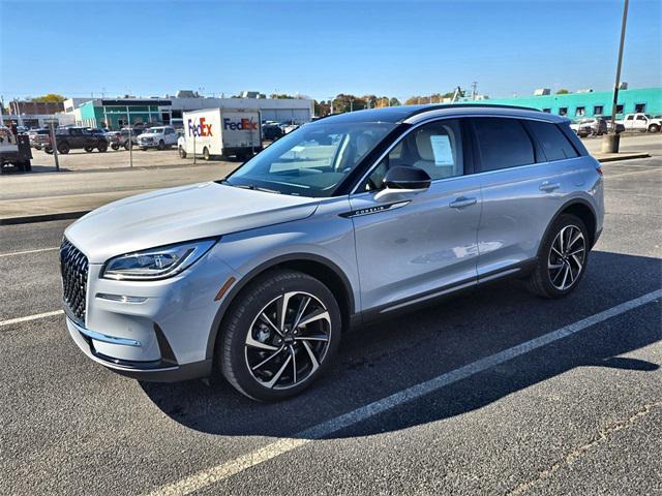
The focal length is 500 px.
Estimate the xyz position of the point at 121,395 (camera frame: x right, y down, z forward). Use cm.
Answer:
(-137, 96, 328)

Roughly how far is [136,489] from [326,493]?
0.91 m

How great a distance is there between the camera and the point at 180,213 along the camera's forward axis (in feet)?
10.4

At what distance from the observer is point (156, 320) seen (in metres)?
2.66

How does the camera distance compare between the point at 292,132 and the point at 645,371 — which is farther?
the point at 292,132

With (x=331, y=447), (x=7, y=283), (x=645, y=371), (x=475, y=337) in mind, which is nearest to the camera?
(x=331, y=447)

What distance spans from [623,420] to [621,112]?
7610 centimetres

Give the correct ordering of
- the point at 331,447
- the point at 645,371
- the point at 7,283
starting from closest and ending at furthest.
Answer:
the point at 331,447
the point at 645,371
the point at 7,283

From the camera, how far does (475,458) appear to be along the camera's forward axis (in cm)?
258

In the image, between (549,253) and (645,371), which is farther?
(549,253)

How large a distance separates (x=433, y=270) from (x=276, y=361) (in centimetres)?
139

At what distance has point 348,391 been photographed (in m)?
3.28

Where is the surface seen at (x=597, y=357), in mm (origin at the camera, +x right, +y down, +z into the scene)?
(1942, 796, 3660)

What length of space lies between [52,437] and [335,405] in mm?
1629

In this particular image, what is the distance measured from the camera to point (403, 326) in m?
4.33

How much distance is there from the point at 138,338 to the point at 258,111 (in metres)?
28.0

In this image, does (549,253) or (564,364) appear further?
(549,253)

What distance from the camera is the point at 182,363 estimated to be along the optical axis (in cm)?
276

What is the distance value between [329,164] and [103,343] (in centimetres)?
200

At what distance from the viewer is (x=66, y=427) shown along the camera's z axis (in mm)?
2928

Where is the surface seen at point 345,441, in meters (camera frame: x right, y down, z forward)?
(0.08, 1.06, 2.75)

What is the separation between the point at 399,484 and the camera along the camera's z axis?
2404 mm

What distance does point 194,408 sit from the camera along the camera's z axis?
310 cm
